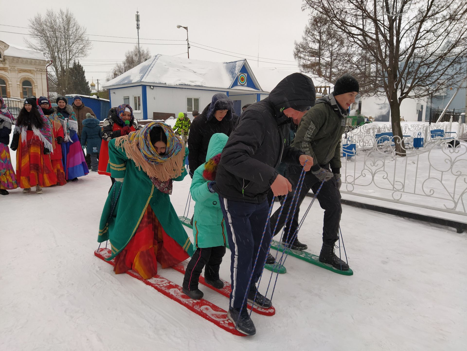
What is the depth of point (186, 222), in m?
4.82
